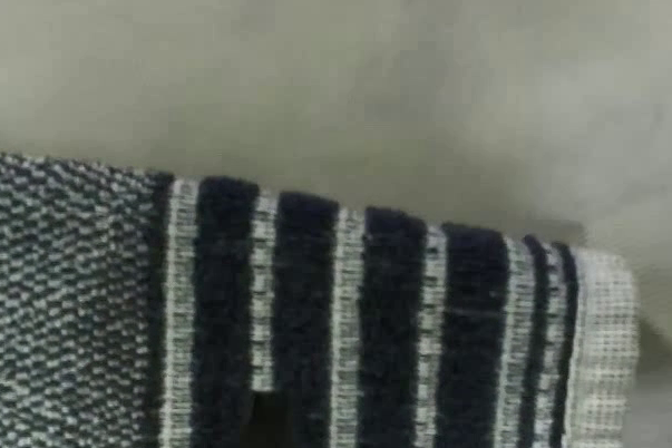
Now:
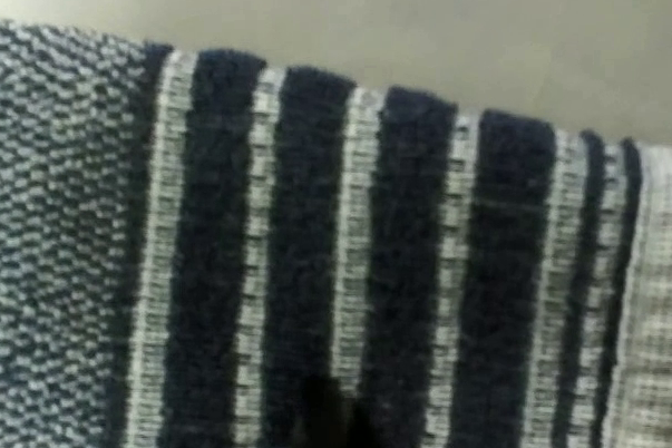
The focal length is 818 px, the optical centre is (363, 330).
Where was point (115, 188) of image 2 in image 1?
[136, 309]
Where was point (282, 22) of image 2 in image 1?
[265, 123]
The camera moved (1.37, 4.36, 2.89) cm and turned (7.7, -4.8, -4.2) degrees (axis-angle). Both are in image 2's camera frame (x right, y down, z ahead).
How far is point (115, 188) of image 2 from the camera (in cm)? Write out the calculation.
Match in image 1: (136, 309)
Lens distortion: small
With the camera's turn undone = (136, 309) rotated by (-7.7, 4.8, 4.2) degrees = (206, 405)
Parallax in y = 405 − 188 = 217 px
Pixels from centre = 405 − 330 = 75 px
Depth = (focal length × move down − pixels from centre × move ahead) ÷ parallax = (818 × 4.36 − 75 × 2.89) ÷ 217 = (3566.48 − 216.75) ÷ 217 = 3349.73 ÷ 217 = 15.4 cm
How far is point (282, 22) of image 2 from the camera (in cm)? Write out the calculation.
Match in image 1: (265, 123)
Lens distortion: small
With the camera's turn undone = (265, 123) rotated by (-7.7, 4.8, 4.2) degrees = (347, 234)
Parallax in y = 234 − 22 = 212 px
Pixels from centre = 234 − 330 = -96 px
Depth = (focal length × move down − pixels from centre × move ahead) ÷ parallax = (818 × 4.36 − (-96) × 2.89) ÷ 212 = (3566.48 − (-277.44)) ÷ 212 = 3843.92 ÷ 212 = 18.1 cm
